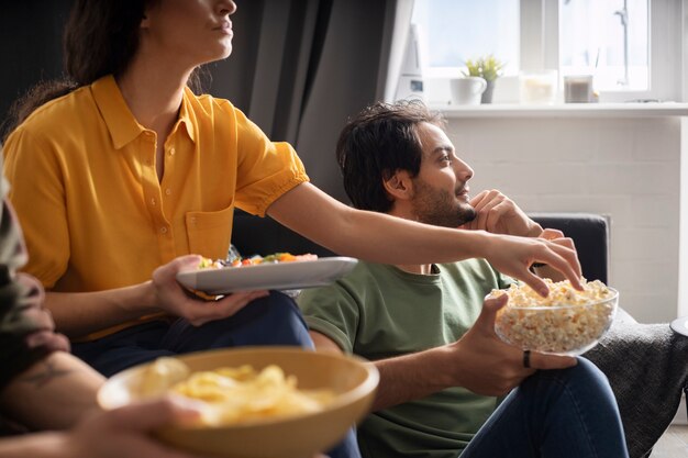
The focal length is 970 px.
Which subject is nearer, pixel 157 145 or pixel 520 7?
pixel 157 145

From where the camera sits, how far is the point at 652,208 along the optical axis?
10.8 feet

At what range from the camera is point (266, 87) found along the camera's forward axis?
10.5ft

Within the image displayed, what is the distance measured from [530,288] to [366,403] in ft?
2.92

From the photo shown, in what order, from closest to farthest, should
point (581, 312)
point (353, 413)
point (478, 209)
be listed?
point (353, 413) < point (581, 312) < point (478, 209)

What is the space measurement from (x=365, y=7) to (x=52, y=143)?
1.72 metres

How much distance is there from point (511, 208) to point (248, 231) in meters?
0.94

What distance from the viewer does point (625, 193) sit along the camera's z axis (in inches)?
130

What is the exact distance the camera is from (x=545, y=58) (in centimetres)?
352

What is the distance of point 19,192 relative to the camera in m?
1.61

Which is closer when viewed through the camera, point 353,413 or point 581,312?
point 353,413

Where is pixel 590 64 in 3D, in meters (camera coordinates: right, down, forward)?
(0.89, -0.60, 3.52)

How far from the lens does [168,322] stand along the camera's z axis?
5.59ft

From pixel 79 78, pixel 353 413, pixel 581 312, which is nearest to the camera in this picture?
pixel 353 413

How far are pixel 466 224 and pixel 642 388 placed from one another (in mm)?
573

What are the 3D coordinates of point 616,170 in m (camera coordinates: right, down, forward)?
(0.92, -0.20, 3.29)

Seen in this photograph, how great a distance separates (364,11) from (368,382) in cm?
246

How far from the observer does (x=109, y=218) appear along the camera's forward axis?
1.71 m

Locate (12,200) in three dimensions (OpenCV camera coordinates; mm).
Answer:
(-546, -47, 1600)

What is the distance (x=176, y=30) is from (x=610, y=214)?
6.35 feet

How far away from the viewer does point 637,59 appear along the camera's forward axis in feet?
11.5

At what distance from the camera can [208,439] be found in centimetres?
78

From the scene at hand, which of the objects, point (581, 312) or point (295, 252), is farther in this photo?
point (295, 252)
